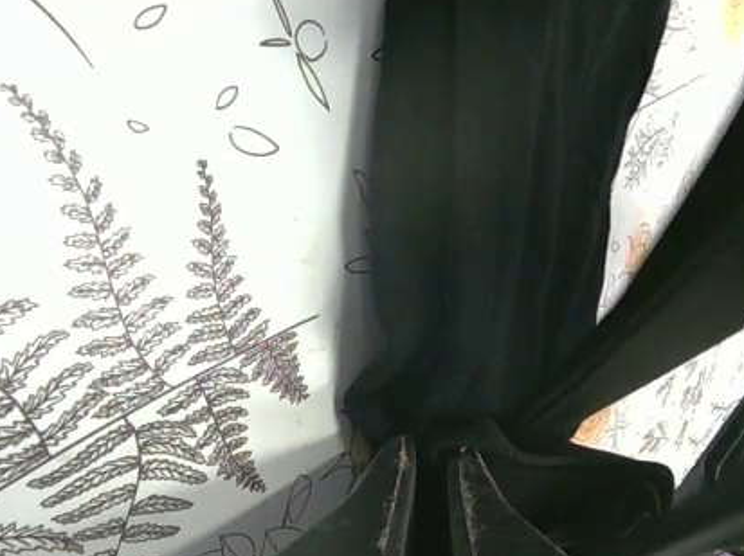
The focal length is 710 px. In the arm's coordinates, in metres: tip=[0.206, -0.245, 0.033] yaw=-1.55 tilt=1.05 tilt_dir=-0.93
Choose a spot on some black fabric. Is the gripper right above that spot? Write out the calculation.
Black fabric: pixel (521, 36)
Spot straight below the gripper: (431, 457)
Offset right in the image: about 0.030 m
Offset up in the image: about 0.083 m
Image right, in the arm's axes = (cos(yaw), sin(yaw)) = (cos(-1.55), sin(-1.55)) = (0.021, -1.000)
Image up, in the arm's axes = (-sin(yaw), cos(yaw)) = (1.000, 0.021)
Move = offset right * image right + offset up * image up = 0.030 * (0.021, -1.000) + 0.083 * (1.000, 0.021) = (0.084, -0.028) m
Target = tip + move = (0.206, -0.245) + (0.084, -0.028) = (0.290, -0.273) m
Distance to move = sqrt(0.084^2 + (-0.028)^2) = 0.089 m
Lined up (within 0.02 m)? 0.089 >= 0.02, so no
